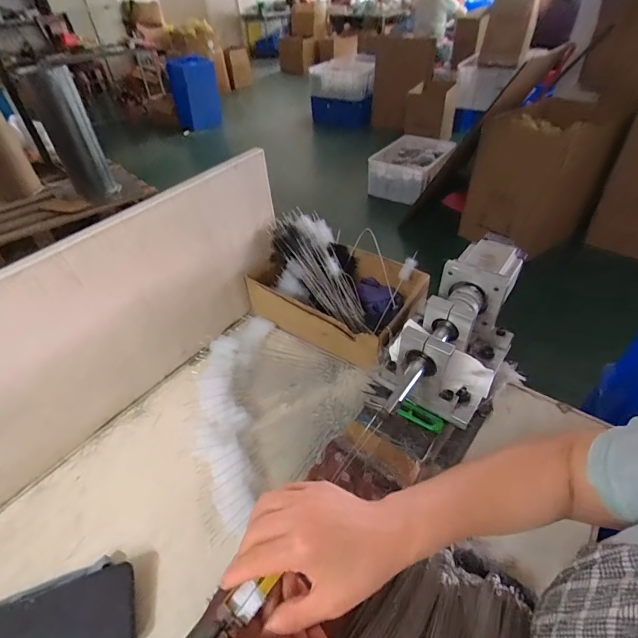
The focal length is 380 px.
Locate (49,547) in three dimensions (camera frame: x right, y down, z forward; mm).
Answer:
(-329, 279, 461)

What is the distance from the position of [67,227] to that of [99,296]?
7.815 feet

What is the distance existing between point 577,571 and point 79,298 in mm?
577

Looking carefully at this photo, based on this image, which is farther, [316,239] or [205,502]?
[316,239]

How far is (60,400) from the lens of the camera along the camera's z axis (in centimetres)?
51.2

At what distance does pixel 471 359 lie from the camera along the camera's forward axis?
486 mm

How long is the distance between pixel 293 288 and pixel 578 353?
171.4 centimetres

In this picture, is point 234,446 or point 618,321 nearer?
point 234,446

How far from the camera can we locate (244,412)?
0.559 metres

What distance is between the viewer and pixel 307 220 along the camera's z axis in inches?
28.18

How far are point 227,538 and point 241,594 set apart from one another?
160mm

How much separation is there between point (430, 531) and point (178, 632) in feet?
0.975

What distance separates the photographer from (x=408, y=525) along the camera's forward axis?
28.8cm

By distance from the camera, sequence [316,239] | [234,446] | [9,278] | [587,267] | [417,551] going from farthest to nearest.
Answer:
[587,267], [316,239], [234,446], [9,278], [417,551]

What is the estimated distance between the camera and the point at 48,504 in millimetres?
500

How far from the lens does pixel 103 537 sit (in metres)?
0.468

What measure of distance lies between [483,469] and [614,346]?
1909mm

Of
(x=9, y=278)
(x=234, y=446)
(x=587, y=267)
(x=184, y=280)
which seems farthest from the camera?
(x=587, y=267)

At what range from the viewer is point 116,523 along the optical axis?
479 millimetres

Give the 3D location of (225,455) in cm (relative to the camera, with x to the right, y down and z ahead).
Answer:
(-12.6, 18.4, 50.8)

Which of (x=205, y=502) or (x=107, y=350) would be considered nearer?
(x=205, y=502)

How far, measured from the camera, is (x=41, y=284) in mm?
441

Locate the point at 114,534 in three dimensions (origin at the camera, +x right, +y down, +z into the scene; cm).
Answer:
(-25.5, 26.8, 46.9)
